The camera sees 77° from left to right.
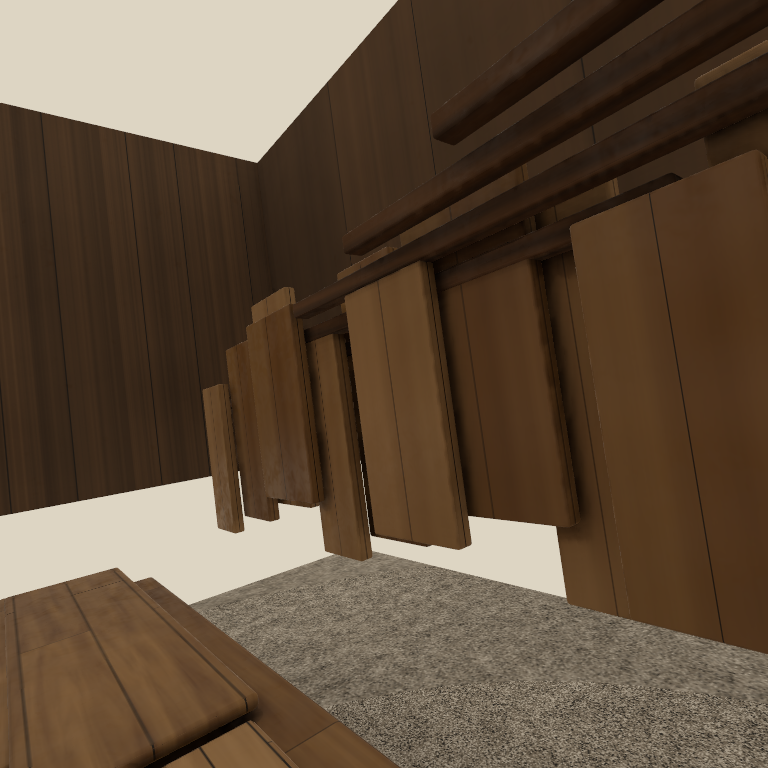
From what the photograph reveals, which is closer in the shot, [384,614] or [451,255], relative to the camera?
[451,255]

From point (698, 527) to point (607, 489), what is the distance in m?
0.188

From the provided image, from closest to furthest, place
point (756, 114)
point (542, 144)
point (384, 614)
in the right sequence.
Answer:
point (756, 114), point (542, 144), point (384, 614)

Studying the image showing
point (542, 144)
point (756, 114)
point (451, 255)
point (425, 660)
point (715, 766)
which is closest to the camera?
point (756, 114)

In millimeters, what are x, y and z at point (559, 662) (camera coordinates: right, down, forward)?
(743, 1179, 2036)

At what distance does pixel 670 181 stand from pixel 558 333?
27.1 cm

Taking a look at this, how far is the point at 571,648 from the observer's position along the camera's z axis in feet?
6.996

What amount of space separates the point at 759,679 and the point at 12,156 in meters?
3.754

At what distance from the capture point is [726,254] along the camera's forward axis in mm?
536

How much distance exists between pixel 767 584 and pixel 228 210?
2.924m

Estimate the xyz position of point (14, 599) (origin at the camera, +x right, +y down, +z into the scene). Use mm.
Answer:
(-991, 578, 1291)

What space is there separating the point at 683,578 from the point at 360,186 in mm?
2020

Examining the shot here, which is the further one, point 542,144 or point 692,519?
point 542,144

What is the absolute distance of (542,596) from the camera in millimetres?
2706

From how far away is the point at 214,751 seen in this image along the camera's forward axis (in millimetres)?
569

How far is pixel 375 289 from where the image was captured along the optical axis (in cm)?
102.2

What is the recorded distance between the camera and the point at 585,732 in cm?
160.8

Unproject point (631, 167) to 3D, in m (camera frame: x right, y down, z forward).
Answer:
(0.327, -0.286, 0.635)

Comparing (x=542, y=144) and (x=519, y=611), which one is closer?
(x=542, y=144)

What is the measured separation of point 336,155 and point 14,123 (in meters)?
1.480

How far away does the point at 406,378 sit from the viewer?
965mm

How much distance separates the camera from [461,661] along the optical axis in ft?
7.037

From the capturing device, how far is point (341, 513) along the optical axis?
127.7 cm
